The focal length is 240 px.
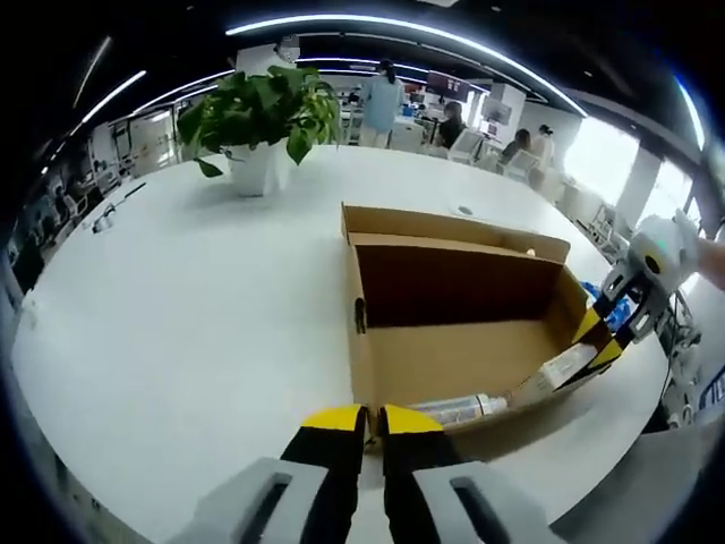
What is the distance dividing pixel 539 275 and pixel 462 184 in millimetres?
548

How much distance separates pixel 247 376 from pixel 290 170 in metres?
0.587

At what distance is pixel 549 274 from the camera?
26.1cm

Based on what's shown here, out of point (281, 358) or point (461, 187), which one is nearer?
point (281, 358)

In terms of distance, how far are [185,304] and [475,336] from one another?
363 millimetres

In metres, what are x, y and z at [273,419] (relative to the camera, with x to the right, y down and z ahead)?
(-0.086, 0.107, 0.172)

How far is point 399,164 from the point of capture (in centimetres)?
72.1

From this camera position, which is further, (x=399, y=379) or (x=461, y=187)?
(x=461, y=187)

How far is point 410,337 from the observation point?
247 mm

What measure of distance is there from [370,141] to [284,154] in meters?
2.432

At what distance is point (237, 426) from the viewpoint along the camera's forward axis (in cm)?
16.0

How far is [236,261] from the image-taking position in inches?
11.80

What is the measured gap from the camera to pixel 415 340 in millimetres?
245

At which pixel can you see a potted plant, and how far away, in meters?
[258,125], 0.302 meters

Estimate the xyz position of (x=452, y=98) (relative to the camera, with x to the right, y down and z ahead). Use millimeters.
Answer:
(992, -2482, 2122)

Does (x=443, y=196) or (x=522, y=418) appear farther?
(x=443, y=196)

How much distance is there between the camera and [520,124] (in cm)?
366.2

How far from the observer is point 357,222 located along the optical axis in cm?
33.9
